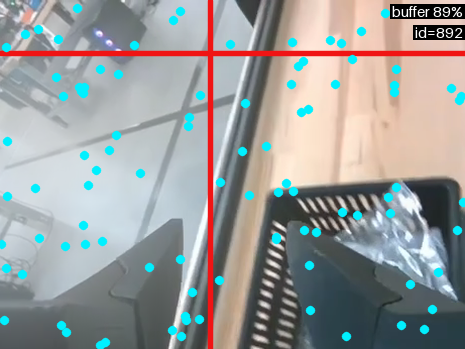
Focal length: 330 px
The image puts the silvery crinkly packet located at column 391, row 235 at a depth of 17.3 centimetres.
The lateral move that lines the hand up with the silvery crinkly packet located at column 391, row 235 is 8.8 centimetres to the right.
